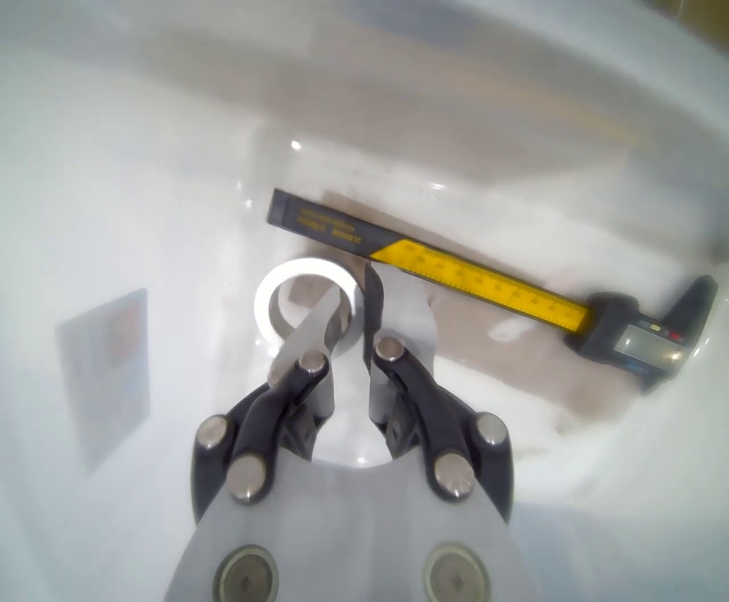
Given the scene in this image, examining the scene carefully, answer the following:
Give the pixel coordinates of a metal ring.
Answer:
(268, 296)

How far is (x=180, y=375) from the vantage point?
16.4 centimetres

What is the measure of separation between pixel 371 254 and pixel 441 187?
0.045 meters

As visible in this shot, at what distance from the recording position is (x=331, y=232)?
0.125 meters

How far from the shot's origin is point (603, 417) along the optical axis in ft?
0.524

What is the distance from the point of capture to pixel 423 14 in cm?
10.5

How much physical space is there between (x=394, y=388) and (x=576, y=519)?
23.0 centimetres

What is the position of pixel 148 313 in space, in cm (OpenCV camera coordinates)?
(-12.0, 1.3, 15.2)

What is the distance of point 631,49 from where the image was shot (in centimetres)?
10.5

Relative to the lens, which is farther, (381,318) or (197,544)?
(381,318)

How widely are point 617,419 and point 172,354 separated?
10.88 inches

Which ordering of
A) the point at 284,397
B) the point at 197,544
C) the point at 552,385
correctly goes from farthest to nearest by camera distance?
1. the point at 552,385
2. the point at 284,397
3. the point at 197,544

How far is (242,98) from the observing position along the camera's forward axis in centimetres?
11.8

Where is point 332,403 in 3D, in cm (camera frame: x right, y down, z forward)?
(-0.9, 3.9, 9.3)

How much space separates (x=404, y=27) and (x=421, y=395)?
0.141 metres

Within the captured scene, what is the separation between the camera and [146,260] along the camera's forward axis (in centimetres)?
14.3

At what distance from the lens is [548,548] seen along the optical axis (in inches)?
6.56

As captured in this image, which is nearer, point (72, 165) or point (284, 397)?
point (284, 397)
